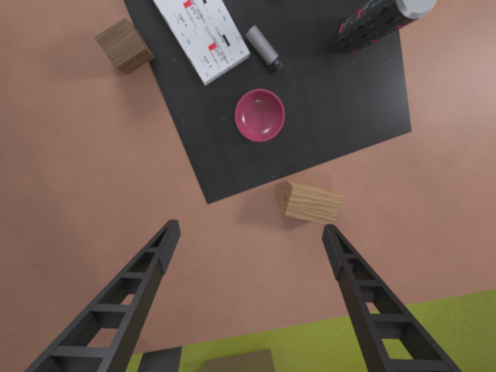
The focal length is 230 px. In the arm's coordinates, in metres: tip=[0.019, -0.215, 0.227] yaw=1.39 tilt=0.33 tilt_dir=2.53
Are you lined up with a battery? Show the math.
Battery: pixel (264, 49)
Where the gripper would land: (229, 157)
Offset right in the picture ≈ 0.052 m
Offset up in the picture ≈ 0.170 m
Picture right, in the arm's axes = (cos(yaw), sin(yaw)) = (cos(1.39), sin(1.39)) = (0.180, 0.984)
Picture up, in the arm's axes = (-sin(yaw), cos(yaw)) = (-0.984, 0.180)
Move = offset right × picture right + offset up × picture up = 0.052 × (0.180, 0.984) + 0.170 × (-0.984, 0.180) = (-0.158, 0.082) m
Target = tip + move = (0.019, -0.215) + (-0.158, 0.082) = (-0.139, -0.133) m
Length of the move = √((-0.158)² + 0.082²) = 0.178 m
Lined up (within 0.02 m)? 0.178 ≥ 0.02, so no
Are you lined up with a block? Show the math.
Block: pixel (124, 47)
Where the gripper would land: (229, 157)
Offset right in the picture ≈ -0.144 m
Offset up in the picture ≈ 0.154 m
Picture right, in the arm's axes = (cos(yaw), sin(yaw)) = (cos(1.39), sin(1.39)) = (0.180, 0.984)
Picture up, in the arm's axes = (-sin(yaw), cos(yaw)) = (-0.984, 0.180)
Move = offset right × picture right + offset up × picture up = -0.144 × (0.180, 0.984) + 0.154 × (-0.984, 0.180) = (-0.177, -0.114) m
Target = tip + move = (0.019, -0.215) + (-0.177, -0.114) = (-0.158, -0.329) m
Length of the move = √((-0.177)² + (-0.114)²) = 0.211 m
Lined up (within 0.02 m)? 0.211 ≥ 0.02, so no
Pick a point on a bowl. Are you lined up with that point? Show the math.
Bowl: pixel (260, 115)
Where the gripper would land: (229, 157)
Offset right in the picture ≈ 0.052 m
Offset up in the picture ≈ 0.073 m
Picture right, in the arm's axes = (cos(yaw), sin(yaw)) = (cos(1.39), sin(1.39)) = (0.180, 0.984)
Picture up, in the arm's axes = (-sin(yaw), cos(yaw)) = (-0.984, 0.180)
Move = offset right × picture right + offset up × picture up = 0.052 × (0.180, 0.984) + 0.073 × (-0.984, 0.180) = (-0.062, 0.064) m
Target = tip + move = (0.019, -0.215) + (-0.062, 0.064) = (-0.043, -0.151) m
Length of the move = √((-0.062)² + 0.064²) = 0.089 m
Lined up (within 0.02 m)? 0.089 ≥ 0.02, so no
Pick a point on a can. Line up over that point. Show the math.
Can: pixel (380, 21)
Where the gripper would land: (229, 157)
Offset right in the picture ≈ 0.184 m
Offset up in the picture ≈ 0.187 m
Picture right, in the arm's axes = (cos(yaw), sin(yaw)) = (cos(1.39), sin(1.39)) = (0.180, 0.984)
Picture up, in the arm's axes = (-sin(yaw), cos(yaw)) = (-0.984, 0.180)
Move = offset right × picture right + offset up × picture up = 0.184 × (0.180, 0.984) + 0.187 × (-0.984, 0.180) = (-0.151, 0.215) m
Target = tip + move = (0.019, -0.215) + (-0.151, 0.215) = (-0.132, 0.000) m
Length of the move = √((-0.151)² + 0.215²) = 0.263 m
Lined up before the move (within 0.02 m)? 0.263 ≥ 0.02, so no
